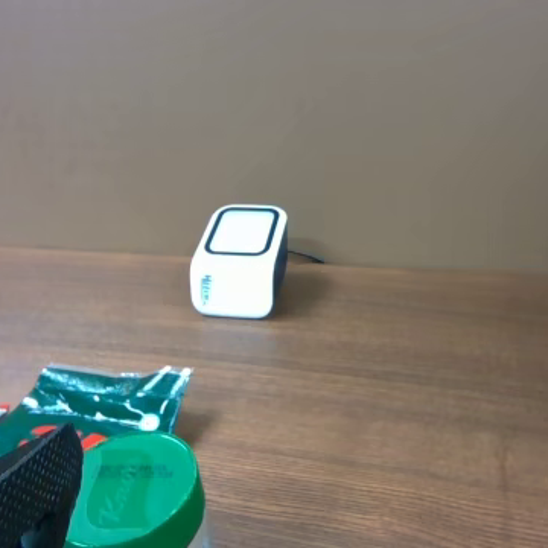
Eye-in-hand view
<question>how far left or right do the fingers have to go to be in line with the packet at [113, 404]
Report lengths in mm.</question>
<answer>156 millimetres left.</answer>
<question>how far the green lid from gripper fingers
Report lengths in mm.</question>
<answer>Approx. 158 millimetres.</answer>
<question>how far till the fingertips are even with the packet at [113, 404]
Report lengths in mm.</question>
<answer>Approx. 221 millimetres.</answer>
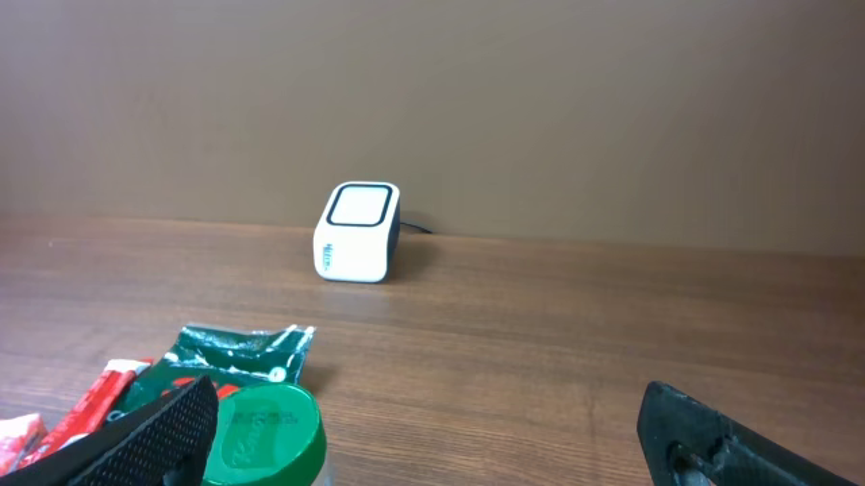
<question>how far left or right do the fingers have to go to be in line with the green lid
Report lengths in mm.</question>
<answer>79 millimetres left.</answer>
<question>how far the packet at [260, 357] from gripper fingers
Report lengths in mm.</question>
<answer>Approx. 313 millimetres.</answer>
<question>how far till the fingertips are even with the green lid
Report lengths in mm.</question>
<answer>Approx. 79 millimetres.</answer>
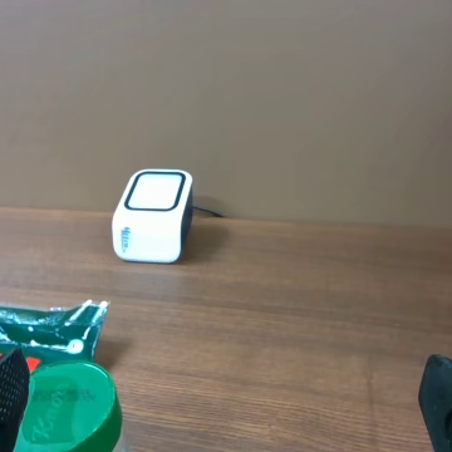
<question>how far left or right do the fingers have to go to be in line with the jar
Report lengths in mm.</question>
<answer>60 millimetres left.</answer>
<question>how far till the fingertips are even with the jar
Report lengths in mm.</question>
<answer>Approx. 43 millimetres.</answer>
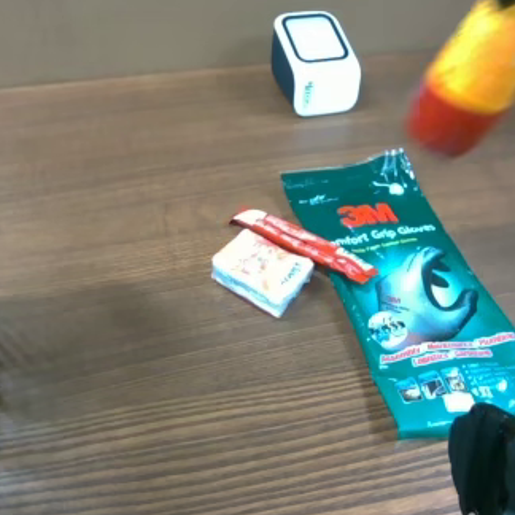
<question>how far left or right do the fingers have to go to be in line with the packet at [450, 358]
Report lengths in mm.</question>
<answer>177 millimetres right.</answer>
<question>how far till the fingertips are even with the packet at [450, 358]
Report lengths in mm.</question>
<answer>Approx. 244 millimetres.</answer>
